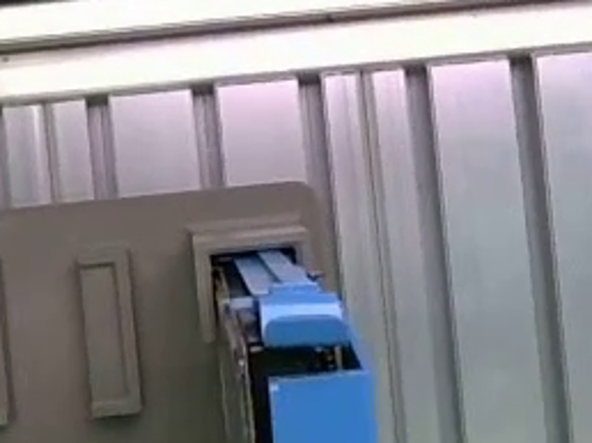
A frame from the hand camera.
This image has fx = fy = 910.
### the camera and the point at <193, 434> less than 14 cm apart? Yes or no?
no

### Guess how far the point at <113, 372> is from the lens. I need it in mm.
322

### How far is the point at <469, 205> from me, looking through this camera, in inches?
13.7

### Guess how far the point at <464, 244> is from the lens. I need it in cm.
34.9

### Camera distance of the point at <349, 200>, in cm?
34.2

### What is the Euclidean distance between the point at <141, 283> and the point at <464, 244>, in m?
0.121

